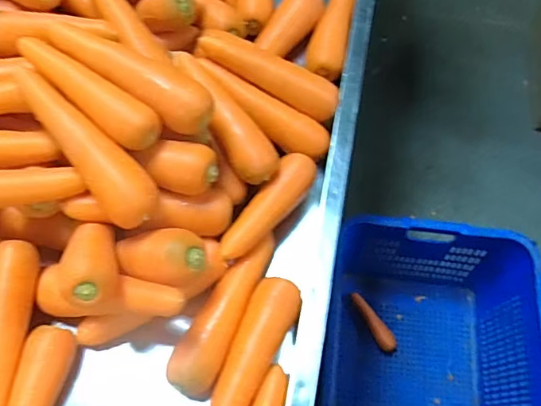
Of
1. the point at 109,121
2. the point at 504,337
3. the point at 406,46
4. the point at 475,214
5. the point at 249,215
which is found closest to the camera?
the point at 109,121

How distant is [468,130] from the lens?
1.386m

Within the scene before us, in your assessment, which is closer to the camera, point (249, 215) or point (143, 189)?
point (143, 189)

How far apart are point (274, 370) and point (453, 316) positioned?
895 millimetres

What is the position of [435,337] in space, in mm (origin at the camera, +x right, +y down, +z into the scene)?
(397, 324, 1206)

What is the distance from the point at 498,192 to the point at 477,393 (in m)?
0.537

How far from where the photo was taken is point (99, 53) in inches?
17.76

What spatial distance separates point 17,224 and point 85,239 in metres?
0.117

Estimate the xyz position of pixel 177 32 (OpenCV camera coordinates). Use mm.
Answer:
(-99, -183, 537)

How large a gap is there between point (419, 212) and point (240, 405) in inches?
39.64

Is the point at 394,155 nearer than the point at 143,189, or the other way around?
the point at 143,189

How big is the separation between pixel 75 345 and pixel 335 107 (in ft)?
1.199

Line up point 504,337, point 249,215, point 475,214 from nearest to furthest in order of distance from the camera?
point 249,215 → point 504,337 → point 475,214

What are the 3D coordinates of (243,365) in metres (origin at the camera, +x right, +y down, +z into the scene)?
(-0.024, 0.145, 0.448)

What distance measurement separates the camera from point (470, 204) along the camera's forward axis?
132.2 cm

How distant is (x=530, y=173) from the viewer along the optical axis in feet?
4.489

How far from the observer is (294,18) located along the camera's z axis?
0.618 m

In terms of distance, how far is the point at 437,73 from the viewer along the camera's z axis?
1524 millimetres

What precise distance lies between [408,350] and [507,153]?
0.623 metres

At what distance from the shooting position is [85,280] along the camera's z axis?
391 millimetres

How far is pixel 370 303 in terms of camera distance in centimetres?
123.9

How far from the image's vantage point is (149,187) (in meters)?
0.434

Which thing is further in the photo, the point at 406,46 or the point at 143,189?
the point at 406,46
